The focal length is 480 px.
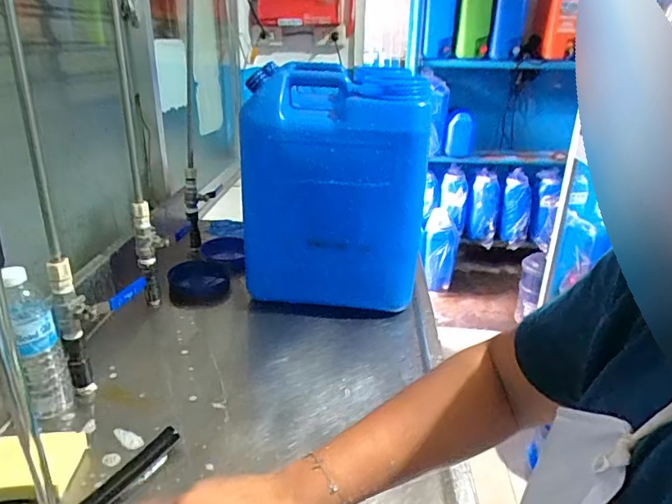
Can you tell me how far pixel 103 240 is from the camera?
994 mm

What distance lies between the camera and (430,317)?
0.90 metres

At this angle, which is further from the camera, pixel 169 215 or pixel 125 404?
pixel 169 215

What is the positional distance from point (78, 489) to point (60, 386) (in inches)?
5.95

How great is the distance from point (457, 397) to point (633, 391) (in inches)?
6.78

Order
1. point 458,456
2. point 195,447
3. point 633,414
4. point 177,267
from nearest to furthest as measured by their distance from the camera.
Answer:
point 633,414 < point 458,456 < point 195,447 < point 177,267

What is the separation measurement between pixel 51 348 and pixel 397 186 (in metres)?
0.56

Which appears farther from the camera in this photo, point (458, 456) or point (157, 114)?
point (157, 114)

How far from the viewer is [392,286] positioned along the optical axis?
890 mm

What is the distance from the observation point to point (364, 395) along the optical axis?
714 mm

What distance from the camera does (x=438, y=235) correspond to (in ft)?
9.17

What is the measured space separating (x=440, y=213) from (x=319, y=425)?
2.35 m

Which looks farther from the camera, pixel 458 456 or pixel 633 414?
pixel 458 456

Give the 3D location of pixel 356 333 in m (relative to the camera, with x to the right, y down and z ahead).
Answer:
(0.036, 0.144, 0.857)

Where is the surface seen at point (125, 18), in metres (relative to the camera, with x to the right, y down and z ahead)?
(-0.434, -0.483, 1.001)

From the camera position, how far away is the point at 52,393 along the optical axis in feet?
2.10

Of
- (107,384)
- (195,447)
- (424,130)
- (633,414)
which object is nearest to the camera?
(633,414)

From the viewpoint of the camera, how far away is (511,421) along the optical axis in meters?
0.42

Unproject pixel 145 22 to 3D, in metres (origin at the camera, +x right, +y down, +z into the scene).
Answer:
(-0.409, -0.493, 1.039)

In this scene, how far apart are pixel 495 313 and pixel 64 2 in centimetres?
228.8

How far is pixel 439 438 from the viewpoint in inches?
15.41

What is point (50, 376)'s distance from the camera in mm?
633

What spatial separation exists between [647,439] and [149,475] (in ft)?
1.74
